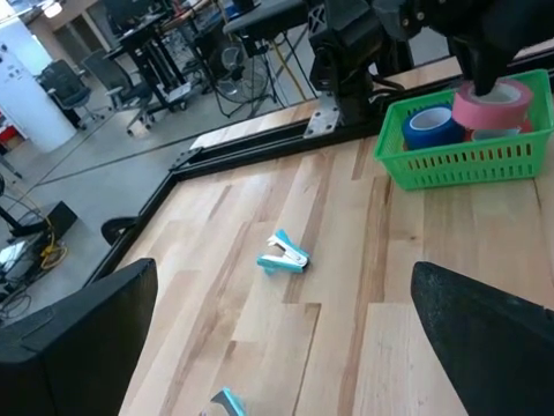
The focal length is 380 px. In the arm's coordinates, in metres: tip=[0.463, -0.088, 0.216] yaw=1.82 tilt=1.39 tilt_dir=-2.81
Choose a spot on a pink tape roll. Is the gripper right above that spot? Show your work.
Pink tape roll: pixel (493, 111)
Spot straight below the gripper: below the picture
Gap right in the picture ~ 0.183 m
Gap up in the picture ~ 0.253 m
Picture right, in the arm's axes = (cos(yaw), sin(yaw)) = (cos(1.82), sin(1.82)) = (-0.247, 0.969)
Picture up, in the arm's axes = (-sin(yaw), cos(yaw)) = (-0.969, -0.247)
Move = gap right * picture right + gap up * picture up = 0.183 * (-0.247, 0.969) + 0.253 * (-0.969, -0.247) = (-0.290, 0.115) m
Target = tip + move = (0.463, -0.088) + (-0.290, 0.115) = (0.173, 0.027) m
Distance to move = sqrt((-0.290)**2 + 0.115**2) = 0.312 m
Lined up (within 0.02 m)? 0.312 >= 0.02, so no
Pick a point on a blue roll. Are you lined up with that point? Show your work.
Blue roll: pixel (431, 131)
Spot straight below the gripper: below the picture
Gap right in the picture ~ 0.142 m
Gap up in the picture ~ 0.298 m
Picture right, in the arm's axes = (cos(yaw), sin(yaw)) = (cos(1.82), sin(1.82)) = (-0.247, 0.969)
Picture up, in the arm's axes = (-sin(yaw), cos(yaw)) = (-0.969, -0.247)
Move = gap right * picture right + gap up * picture up = 0.142 * (-0.247, 0.969) + 0.298 * (-0.969, -0.247) = (-0.324, 0.064) m
Target = tip + move = (0.463, -0.088) + (-0.324, 0.064) = (0.139, -0.024) m
Distance to move = sqrt((-0.324)**2 + 0.064**2) = 0.330 m
Lined up (within 0.02 m)? 0.330 >= 0.02, so no
